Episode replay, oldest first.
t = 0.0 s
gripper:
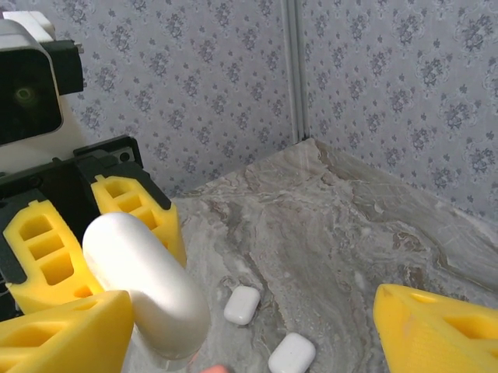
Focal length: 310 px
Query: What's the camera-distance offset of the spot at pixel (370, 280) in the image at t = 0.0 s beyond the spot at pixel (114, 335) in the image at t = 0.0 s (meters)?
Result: By about 0.385 m.
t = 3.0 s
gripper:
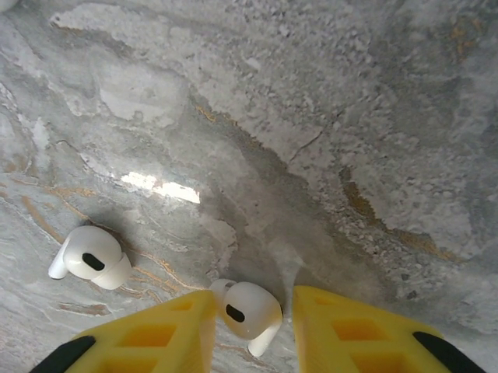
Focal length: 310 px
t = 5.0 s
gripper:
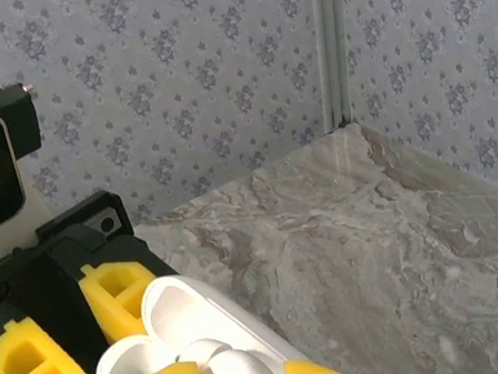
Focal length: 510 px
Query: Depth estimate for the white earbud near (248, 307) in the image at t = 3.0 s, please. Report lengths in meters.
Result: Approximately 0.086 m.
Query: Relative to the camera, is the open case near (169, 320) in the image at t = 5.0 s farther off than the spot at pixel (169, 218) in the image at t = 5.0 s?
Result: no
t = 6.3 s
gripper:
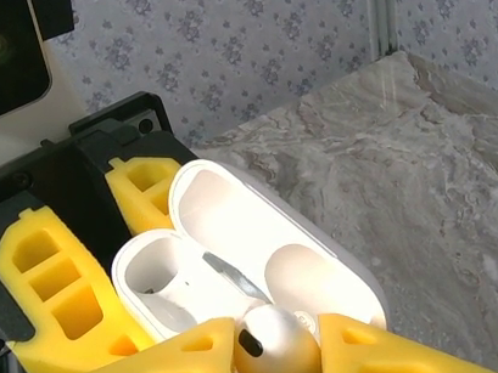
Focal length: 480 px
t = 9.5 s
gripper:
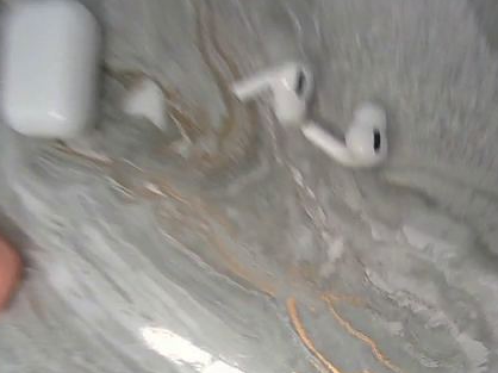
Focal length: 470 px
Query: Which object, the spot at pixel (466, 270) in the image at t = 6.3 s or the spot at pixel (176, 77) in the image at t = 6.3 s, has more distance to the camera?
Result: The farther one is the spot at pixel (176, 77) in the image at t = 6.3 s.
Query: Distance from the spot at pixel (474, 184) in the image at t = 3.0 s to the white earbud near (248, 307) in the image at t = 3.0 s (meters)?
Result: 0.065 m or so.
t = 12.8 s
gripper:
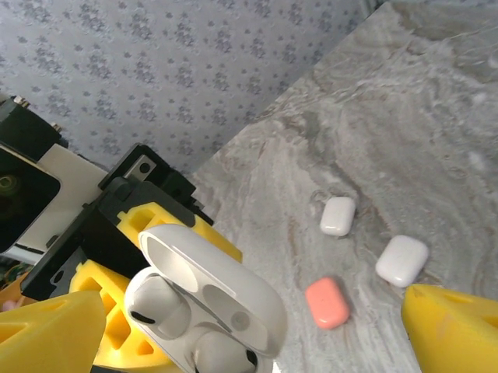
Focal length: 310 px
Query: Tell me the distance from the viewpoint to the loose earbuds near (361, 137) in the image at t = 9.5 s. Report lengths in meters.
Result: 0.158 m or so.
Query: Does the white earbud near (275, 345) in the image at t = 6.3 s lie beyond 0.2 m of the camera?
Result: no
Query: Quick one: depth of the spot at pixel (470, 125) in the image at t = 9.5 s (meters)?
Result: The depth is 0.157 m.
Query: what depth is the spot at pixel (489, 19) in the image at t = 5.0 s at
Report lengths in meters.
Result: It's 0.628 m away.
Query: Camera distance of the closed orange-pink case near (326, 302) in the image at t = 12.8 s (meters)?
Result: It's roughly 0.368 m from the lens.
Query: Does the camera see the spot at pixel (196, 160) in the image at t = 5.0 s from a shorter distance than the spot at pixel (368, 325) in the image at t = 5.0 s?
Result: no
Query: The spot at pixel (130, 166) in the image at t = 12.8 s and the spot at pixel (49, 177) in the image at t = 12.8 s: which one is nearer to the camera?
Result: The spot at pixel (49, 177) in the image at t = 12.8 s is nearer the lens.
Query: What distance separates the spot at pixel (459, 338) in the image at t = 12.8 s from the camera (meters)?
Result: It's about 0.070 m away.
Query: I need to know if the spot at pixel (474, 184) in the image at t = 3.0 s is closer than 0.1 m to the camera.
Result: yes
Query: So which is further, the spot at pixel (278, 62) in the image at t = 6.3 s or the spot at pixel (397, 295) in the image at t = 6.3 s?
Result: The spot at pixel (278, 62) in the image at t = 6.3 s is further away.
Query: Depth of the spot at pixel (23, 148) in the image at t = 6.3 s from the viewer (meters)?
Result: The camera is 0.151 m from the spot at pixel (23, 148) in the image at t = 6.3 s.
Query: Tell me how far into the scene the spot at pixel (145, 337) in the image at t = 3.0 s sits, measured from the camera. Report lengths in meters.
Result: 0.072 m.
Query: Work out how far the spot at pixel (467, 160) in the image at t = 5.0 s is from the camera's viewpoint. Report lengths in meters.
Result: Somewhere near 0.750 m.
